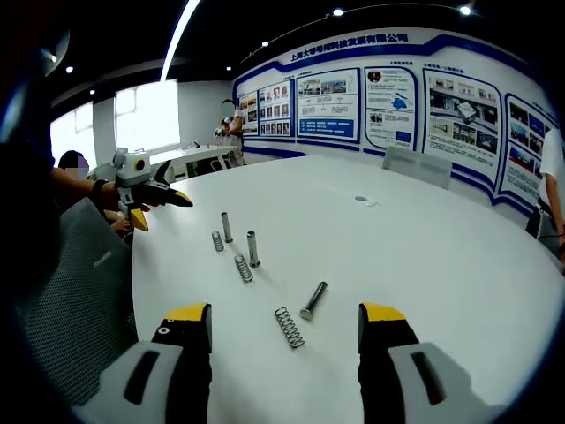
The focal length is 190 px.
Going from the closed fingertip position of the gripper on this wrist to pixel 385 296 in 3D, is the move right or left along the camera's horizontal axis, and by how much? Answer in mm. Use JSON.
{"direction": "right", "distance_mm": 132}

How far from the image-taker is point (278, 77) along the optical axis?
270.6 cm

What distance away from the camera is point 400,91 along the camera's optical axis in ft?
4.65

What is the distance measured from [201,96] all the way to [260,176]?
4421 millimetres

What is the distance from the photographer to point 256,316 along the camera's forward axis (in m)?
0.20

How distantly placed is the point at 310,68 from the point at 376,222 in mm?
2916

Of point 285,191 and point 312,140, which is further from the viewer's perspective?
point 312,140

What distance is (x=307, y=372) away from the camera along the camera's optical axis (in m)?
0.13

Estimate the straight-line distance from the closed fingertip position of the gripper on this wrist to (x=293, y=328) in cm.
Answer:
8.2

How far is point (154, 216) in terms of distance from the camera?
0.44m

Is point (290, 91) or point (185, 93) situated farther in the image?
point (185, 93)

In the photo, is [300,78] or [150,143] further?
[150,143]

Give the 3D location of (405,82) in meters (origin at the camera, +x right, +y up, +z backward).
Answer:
(1.317, 1.492, -1.311)

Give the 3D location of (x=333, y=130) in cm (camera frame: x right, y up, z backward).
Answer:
(66.7, 123.9, -236.0)

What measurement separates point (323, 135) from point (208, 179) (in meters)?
2.25

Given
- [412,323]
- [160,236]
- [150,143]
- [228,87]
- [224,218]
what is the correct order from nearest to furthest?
[412,323] < [224,218] < [160,236] < [150,143] < [228,87]

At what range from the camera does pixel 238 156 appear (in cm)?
262.4

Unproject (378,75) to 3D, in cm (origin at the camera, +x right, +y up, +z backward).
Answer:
(109.3, 168.8, -151.3)

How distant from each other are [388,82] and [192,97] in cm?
419.6

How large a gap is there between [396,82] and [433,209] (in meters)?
1.92

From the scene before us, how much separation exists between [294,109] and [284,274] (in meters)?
3.13

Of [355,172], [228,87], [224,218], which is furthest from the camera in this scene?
[228,87]

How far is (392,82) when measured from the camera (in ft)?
4.70

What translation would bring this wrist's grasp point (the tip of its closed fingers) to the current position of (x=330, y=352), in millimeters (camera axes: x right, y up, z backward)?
(42, -77, -27)

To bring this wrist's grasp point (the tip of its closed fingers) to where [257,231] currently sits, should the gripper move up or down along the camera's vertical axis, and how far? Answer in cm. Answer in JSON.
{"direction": "up", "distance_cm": 3.4}

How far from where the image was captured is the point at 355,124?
6.788 feet

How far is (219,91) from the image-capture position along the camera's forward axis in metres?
3.74
